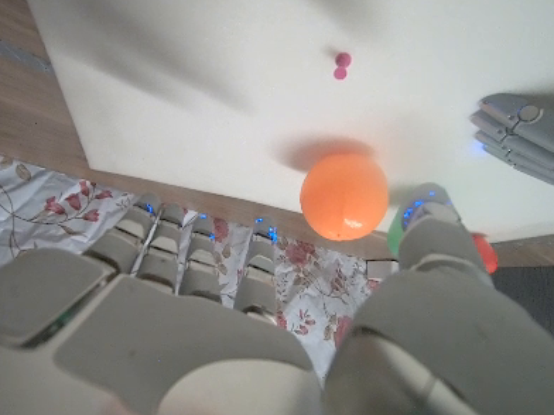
### Say the depth of pixel (4,51). Answer in meters.
0.206 m

### Say the depth of pixel (239,58). Answer in meters.
0.192 m

### Say the depth of pixel (33,239). Answer in meters.
0.392 m

